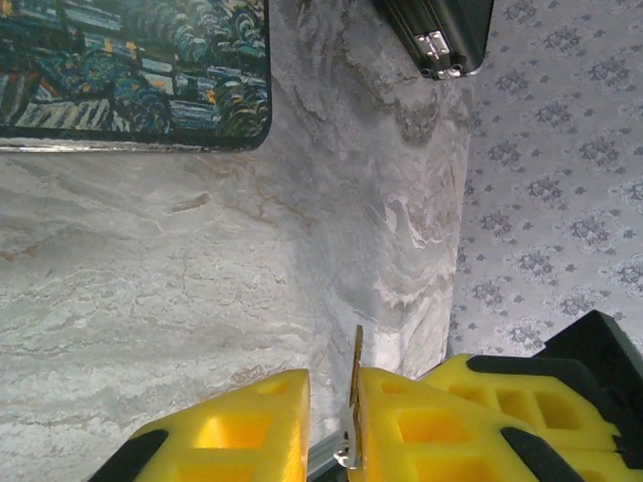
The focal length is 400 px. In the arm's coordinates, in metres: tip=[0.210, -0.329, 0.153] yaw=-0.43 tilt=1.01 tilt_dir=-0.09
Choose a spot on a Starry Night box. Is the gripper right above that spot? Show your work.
Starry Night box: pixel (101, 74)
Where the gripper would land: (69, 296)
Offset right in the picture ≈ -0.022 m (as if seen from straight overhead; perspective puts the point's pixel right of the landing spot)
Offset up in the picture ≈ 0.075 m
Picture right, in the arm's axes = (cos(yaw), sin(yaw)) = (cos(-0.43), sin(-0.43)) = (0.909, -0.417)
Picture up, in the arm's axes = (-sin(yaw), cos(yaw)) = (0.417, 0.909)
Move = offset right × picture right + offset up × picture up = -0.022 × (0.909, -0.417) + 0.075 × (0.417, 0.909) = (0.011, 0.077) m
New position = tip + move = (0.210, -0.329) + (0.011, 0.077) = (0.221, -0.252) m
Distance to move = √(0.011² + 0.077²) = 0.078 m
Lined up (within 0.02 m)? 0.078 ≥ 0.02, so no
